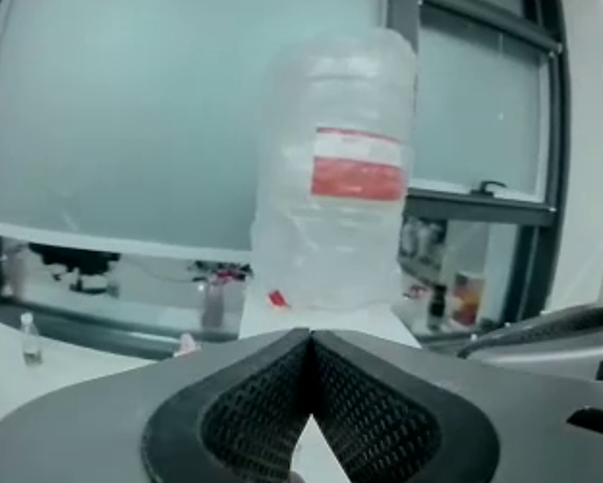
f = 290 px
### Could you tell me how far apart the bottle at (339, 176) and the surface at (207, 180) really are? Don't guess: give 'missing' if it isn't shown.
67.3 centimeters

